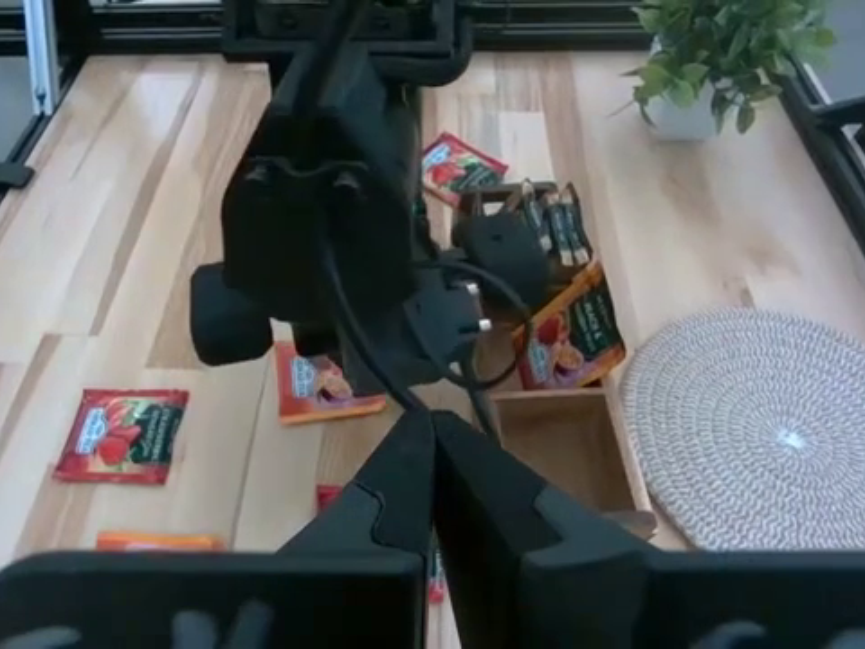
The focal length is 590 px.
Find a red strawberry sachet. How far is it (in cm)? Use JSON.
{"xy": [121, 440], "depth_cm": 38.2}
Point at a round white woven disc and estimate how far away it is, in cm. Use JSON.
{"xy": [790, 433], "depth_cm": 35.9}
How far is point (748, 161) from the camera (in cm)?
51.0
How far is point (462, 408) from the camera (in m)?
0.389
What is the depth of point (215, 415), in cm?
39.3
